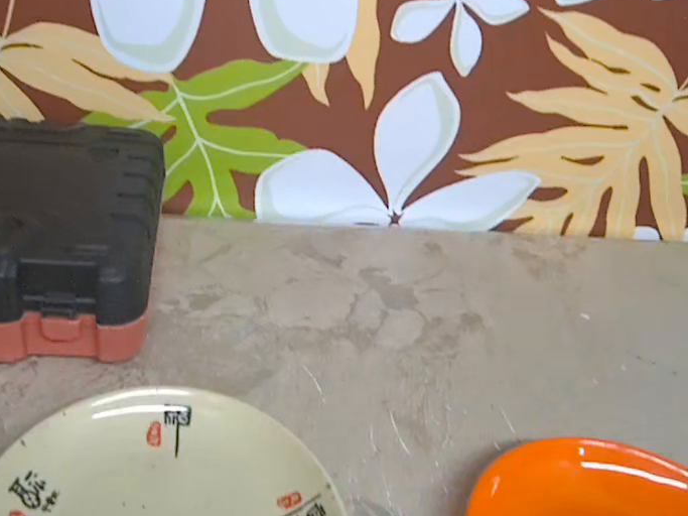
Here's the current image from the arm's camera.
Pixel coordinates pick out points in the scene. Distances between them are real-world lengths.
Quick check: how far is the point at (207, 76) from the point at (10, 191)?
17.2 centimeters
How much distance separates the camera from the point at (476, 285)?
48.0 centimeters
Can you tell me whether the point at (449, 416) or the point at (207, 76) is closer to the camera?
the point at (449, 416)
